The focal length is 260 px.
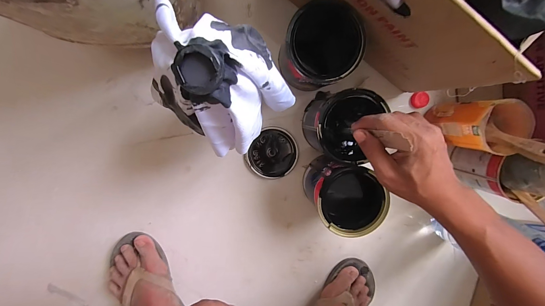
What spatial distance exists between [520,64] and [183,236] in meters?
0.550

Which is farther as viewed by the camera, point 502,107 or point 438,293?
point 438,293

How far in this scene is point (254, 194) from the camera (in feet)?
1.634

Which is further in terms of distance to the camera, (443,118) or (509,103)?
(443,118)

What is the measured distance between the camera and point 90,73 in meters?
0.470

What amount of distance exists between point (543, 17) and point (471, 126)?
0.185 metres

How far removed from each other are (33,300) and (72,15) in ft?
1.775

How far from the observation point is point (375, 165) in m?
0.296

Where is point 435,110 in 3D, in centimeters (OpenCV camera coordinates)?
(29.9, -7.7, 47.5)

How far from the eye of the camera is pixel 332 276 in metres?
0.530

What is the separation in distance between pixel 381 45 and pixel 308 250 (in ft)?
1.301

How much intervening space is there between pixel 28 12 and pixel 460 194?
0.460 metres

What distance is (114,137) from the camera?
18.98 inches

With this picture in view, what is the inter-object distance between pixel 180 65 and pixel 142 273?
44.4 cm

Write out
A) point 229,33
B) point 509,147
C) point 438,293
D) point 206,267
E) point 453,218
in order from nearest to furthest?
point 229,33
point 453,218
point 509,147
point 206,267
point 438,293

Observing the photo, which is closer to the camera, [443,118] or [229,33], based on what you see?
[229,33]

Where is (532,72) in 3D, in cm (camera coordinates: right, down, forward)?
(24.9, -7.7, 24.8)

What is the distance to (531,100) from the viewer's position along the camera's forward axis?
1.468 ft

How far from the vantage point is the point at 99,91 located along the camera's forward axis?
478mm

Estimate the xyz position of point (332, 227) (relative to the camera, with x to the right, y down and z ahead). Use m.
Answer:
(0.091, 0.113, 0.392)

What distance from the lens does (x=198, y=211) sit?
503mm

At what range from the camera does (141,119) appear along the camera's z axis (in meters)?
0.470

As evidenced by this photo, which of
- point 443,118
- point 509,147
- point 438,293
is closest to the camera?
point 509,147
